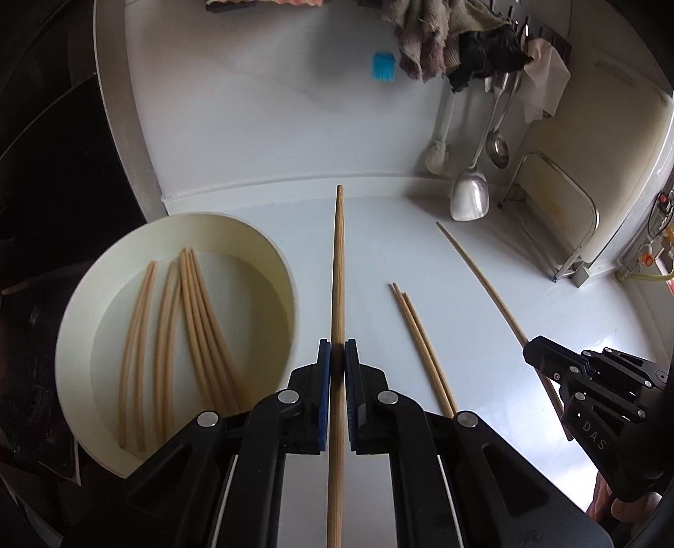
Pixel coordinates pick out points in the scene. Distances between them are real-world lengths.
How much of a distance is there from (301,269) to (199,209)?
0.223 meters

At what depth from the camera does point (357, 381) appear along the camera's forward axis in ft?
0.275

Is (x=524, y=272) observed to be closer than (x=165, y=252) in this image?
No

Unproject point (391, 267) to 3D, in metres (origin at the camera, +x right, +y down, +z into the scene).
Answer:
(0.073, -0.020, 0.344)

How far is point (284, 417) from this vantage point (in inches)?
2.67

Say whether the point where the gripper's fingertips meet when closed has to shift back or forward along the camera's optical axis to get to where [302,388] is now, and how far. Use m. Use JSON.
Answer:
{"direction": "back", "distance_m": 0.045}

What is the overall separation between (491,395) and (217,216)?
1.230 ft

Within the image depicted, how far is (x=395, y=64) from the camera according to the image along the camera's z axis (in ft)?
0.870

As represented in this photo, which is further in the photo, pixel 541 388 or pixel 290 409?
pixel 541 388

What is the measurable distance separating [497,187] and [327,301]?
456 mm

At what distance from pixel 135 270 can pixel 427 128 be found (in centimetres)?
49.6

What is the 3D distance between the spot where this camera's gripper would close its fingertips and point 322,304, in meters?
0.172

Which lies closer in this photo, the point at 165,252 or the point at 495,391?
the point at 495,391

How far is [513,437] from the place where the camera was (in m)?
0.202

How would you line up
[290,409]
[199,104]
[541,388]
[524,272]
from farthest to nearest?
[524,272], [199,104], [541,388], [290,409]

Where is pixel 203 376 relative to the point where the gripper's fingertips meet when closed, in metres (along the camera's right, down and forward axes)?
(-0.124, 0.053, 0.077)

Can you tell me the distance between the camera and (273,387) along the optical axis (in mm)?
213

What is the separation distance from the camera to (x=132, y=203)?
0.266 meters

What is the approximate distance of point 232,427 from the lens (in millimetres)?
66

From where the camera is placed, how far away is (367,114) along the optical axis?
331 millimetres

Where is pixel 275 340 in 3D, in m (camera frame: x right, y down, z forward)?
(-0.060, 0.057, 0.242)

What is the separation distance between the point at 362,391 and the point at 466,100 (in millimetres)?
467

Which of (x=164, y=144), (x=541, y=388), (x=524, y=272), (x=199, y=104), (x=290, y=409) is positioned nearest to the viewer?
(x=290, y=409)

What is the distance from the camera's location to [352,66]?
0.265 meters

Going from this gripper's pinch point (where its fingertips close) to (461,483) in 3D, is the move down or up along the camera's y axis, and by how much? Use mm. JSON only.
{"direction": "down", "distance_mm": 17}

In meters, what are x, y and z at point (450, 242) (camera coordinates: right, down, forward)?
(0.182, -0.063, 0.386)
